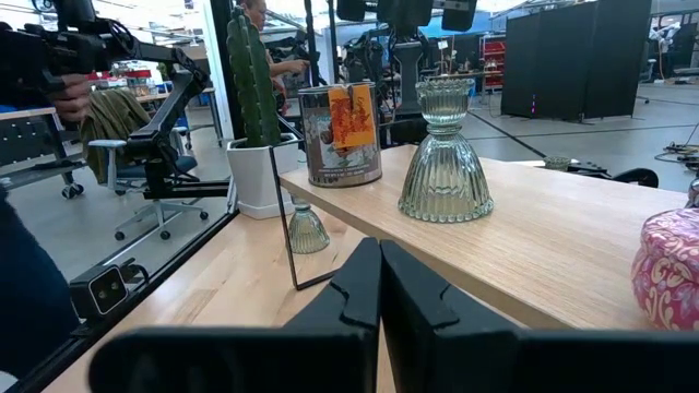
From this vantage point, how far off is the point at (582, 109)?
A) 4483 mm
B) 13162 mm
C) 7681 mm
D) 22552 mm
A) 4483 mm
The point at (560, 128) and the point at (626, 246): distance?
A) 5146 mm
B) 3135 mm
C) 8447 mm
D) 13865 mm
A) 5146 mm
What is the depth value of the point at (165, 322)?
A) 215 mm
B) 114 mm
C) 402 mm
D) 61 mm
C) 402 mm
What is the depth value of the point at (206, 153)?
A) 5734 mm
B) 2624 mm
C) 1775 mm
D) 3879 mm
D) 3879 mm
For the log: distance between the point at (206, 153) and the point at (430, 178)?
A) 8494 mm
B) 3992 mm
B) 3992 mm
